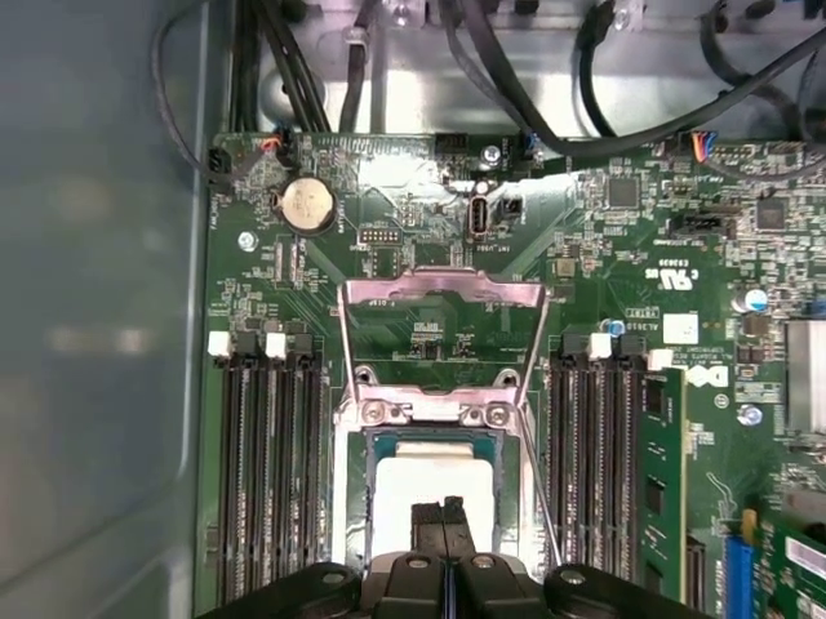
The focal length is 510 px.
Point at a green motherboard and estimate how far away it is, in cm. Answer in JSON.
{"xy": [661, 274], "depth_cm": 19.8}
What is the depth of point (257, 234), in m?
0.20
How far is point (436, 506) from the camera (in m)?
0.15
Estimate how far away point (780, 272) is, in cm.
19.7
